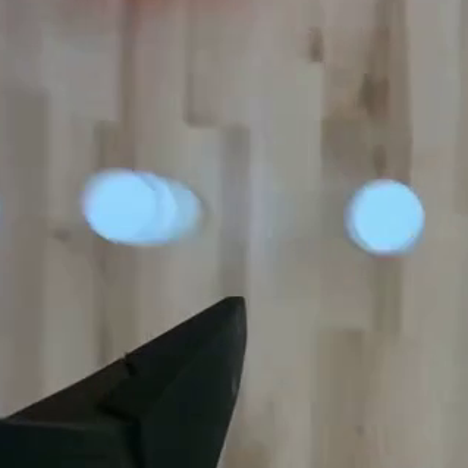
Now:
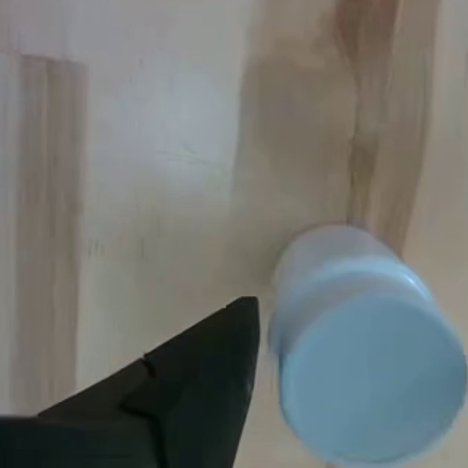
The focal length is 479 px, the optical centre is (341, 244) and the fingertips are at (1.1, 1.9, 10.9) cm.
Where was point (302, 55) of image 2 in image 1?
[348, 112]
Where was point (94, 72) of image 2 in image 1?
[253, 132]
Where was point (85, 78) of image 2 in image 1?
[249, 136]
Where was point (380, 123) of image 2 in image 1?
[386, 142]
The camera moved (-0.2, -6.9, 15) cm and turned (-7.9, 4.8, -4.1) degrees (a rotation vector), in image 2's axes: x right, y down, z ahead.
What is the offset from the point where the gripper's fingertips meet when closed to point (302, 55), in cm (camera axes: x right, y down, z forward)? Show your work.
Same point in image 1: (348, 112)
Lens distortion: small, but the point shifts too little to triangulate reliably
Depth ≈ 14.4 cm
Right of the camera = (x − centre x) × depth ÷ focal length = (302 − 341) × 14.4 ÷ 479 = -1.2 cm
Down from the camera = (y − centre y) × depth ÷ focal length = (55 − 244) × 14.4 ÷ 479 = -5.7 cm
Offset = (right, down, depth) − fingertips = (-1.2, -5.7, 14.4) − (1.1, 1.9, 10.9) = (-2.3, -7.6, 3.5) cm
Between the fingers? no
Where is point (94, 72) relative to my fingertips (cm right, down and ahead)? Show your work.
Same point in image 1: (253, 132)
Lens distortion: small
With the camera's turn undone = (253, 132) rotated by (7.9, -4.8, 4.1) degrees = (217, 49)
Shift in x = 217 − 94 = 123 px
Pixels from centre = 217 − 341 = -124 px
Depth = (focal length × move right − pixels from centre × move ahead) ÷ shift = (479 × (-0.2) − (-124) × 15) ÷ 123 = (-95.8 − (-1860)) ÷ 123 = 1764.2 ÷ 123 = 14.3 cm
Right of the camera = (x − centre x) × depth ÷ focal length = (94 − 341) × 14.3 ÷ 479 = -7.4 cm
Down from the camera = (y − centre y) × depth ÷ focal length = (72 − 244) × 14.3 ÷ 479 = -5.1 cm
Offset = (right, down, depth) − fingertips = (-7.4, -5.1, 14.3) − (1.1, 1.9, 10.9) = (-8.5, -7.0, 3.4) cm
Between the fingers? no
